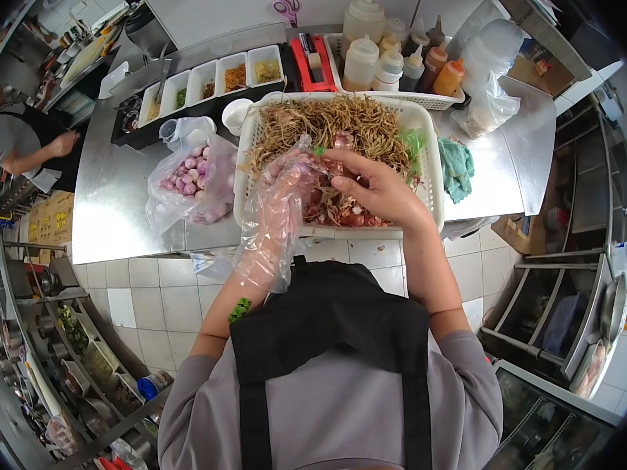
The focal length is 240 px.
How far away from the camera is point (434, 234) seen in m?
0.280

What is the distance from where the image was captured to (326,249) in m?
1.283

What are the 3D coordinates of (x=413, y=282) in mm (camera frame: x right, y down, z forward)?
(150, 69, 334)

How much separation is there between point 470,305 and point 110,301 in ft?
8.091

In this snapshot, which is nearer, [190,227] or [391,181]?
[391,181]

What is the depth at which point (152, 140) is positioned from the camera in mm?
491

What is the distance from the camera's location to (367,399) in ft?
0.600

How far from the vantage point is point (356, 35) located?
0.360 metres

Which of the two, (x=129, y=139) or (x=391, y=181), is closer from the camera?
(x=391, y=181)

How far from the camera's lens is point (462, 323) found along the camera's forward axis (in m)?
0.308

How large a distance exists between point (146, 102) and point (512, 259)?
1.862m

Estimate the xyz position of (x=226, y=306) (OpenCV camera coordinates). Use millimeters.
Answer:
(-129, 106, 331)

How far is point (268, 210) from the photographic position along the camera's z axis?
291 mm

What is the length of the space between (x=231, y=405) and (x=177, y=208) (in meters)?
0.293

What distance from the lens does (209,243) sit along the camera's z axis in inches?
18.52

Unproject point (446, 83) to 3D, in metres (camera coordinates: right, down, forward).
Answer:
(0.296, -0.333, 0.390)

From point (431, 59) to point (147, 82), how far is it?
72.5cm

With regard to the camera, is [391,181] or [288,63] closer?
[391,181]

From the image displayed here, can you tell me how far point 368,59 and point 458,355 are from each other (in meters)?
0.501

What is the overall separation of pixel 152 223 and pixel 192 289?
4.034 ft

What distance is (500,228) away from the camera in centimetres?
114.8
